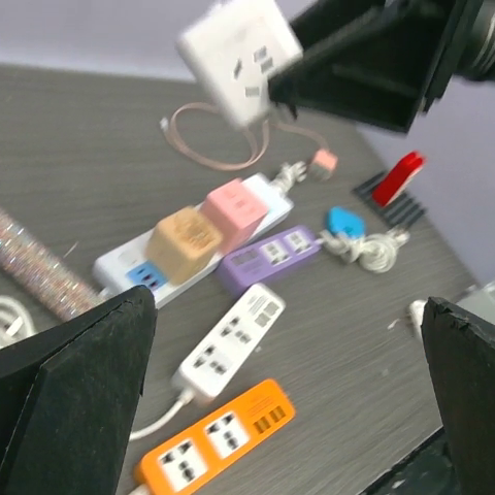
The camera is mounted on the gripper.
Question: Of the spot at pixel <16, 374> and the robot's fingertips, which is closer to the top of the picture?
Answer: the robot's fingertips

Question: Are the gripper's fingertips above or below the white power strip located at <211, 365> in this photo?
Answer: above

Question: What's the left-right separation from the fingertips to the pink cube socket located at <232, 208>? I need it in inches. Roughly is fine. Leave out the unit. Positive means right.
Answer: -3

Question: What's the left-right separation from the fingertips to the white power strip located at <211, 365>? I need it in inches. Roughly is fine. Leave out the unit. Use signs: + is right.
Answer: -3

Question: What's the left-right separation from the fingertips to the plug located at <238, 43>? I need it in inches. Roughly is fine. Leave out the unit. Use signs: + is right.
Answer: -1

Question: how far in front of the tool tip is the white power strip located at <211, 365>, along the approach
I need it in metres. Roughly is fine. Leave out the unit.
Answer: 0.12

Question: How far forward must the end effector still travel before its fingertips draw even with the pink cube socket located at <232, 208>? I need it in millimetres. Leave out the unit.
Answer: 292

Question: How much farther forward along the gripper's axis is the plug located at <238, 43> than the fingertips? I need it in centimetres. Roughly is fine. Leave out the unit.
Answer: 14

